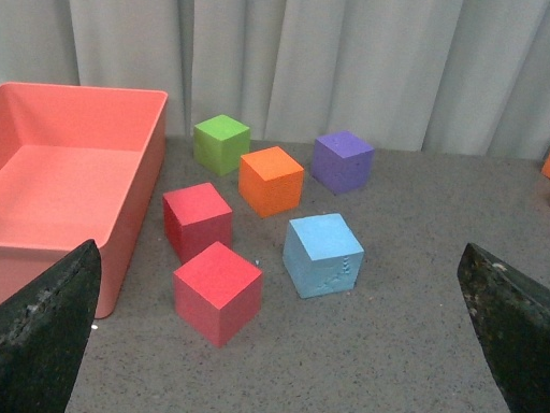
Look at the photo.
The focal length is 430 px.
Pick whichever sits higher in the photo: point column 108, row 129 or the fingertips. Point column 108, row 129 is higher in the photo.
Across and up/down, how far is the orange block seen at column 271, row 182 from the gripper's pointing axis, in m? To line the gripper up with the orange block seen at column 271, row 182 in its own frame, it should move 0.033 metres right and 0.201 metres down.
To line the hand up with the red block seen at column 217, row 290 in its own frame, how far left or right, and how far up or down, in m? The sideways and vertical offset from the gripper's axis to the red block seen at column 217, row 290 is 0.027 metres left and 0.206 metres down.
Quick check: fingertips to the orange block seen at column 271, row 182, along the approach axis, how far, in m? 0.375 metres forward.
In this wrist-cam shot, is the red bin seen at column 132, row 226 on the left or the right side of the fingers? I'm going with left.
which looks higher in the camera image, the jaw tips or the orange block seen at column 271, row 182 In the camera image, the orange block seen at column 271, row 182 appears higher than the jaw tips.
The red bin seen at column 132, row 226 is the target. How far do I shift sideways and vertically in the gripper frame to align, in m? The sideways and vertical offset from the gripper's axis to the red bin seen at column 132, row 226 is 0.123 metres left and 0.212 metres down.
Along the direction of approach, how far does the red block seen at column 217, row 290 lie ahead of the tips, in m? The red block seen at column 217, row 290: 0.198 metres.
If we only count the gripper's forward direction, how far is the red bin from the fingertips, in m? Approximately 0.300 metres.
